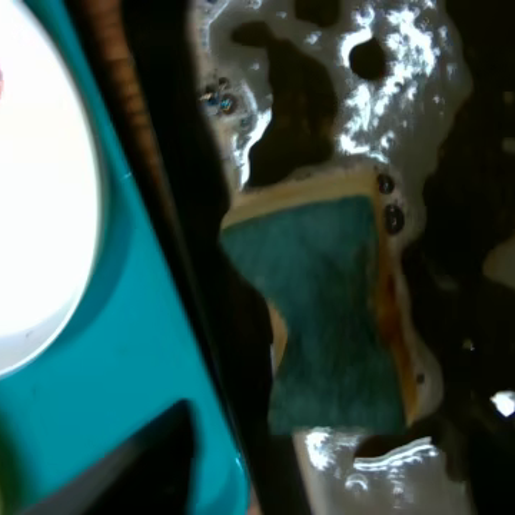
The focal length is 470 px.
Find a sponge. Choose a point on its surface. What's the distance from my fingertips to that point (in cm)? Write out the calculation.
Where the fingertips would meet: at (328, 426), depth ≈ 9.5 cm
Sponge: at (326, 329), depth ≈ 16.8 cm
Forward = object depth - fingertip depth = 16.8 - 9.5 = 7.3 cm
Right of the fingertips ≈ -0.1 cm
Down from the fingertips ≈ -0.8 cm
Distance = √(forward² + right² + down²) = √(7.3² + (-0.1)² + (-0.8)²) = 7.3 cm
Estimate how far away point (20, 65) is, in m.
0.18
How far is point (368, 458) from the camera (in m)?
0.20
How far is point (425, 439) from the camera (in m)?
0.20
